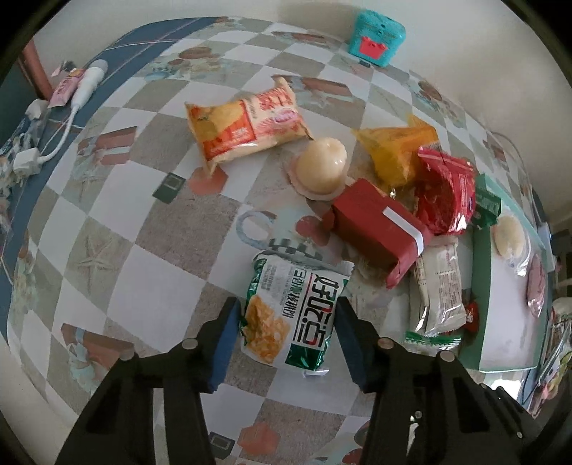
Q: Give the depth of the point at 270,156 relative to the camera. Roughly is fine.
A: Maybe 169mm.
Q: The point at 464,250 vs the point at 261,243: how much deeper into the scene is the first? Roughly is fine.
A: by 27mm
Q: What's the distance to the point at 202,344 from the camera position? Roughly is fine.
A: Somewhere near 78mm.
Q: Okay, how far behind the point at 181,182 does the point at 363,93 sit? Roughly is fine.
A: That's about 59mm.
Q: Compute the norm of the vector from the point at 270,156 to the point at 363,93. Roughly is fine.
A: Straight line: 166mm.
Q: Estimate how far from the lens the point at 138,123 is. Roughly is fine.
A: I'd estimate 162mm.
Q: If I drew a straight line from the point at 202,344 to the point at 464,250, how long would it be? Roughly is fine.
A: It's about 249mm.
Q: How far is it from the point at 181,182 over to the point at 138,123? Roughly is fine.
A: I'd say 104mm.
